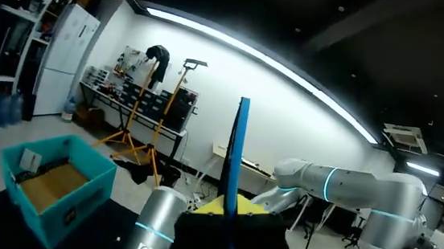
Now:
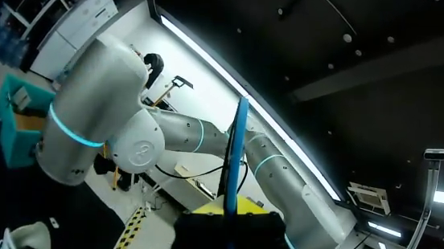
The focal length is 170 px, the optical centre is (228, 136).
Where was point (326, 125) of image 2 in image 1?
[349, 69]
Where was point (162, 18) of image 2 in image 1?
[149, 9]
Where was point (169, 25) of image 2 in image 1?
[158, 13]
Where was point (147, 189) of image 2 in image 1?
[190, 179]
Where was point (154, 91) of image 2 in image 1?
[168, 81]
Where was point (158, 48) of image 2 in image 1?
[156, 39]
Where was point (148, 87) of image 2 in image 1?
[160, 80]
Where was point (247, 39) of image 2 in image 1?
[245, 1]
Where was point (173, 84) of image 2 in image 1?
[186, 69]
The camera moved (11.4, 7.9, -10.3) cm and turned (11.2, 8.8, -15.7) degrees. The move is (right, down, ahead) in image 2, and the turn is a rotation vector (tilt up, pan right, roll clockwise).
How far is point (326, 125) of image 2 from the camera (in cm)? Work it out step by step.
Match in image 1: (349, 69)
Lens distortion: too large to triangulate
Depth by eye ≈ 314.1 cm
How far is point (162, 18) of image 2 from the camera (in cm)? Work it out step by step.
Match in image 1: (149, 9)
Lens distortion: too large to triangulate
Depth by eye ≈ 257.1 cm
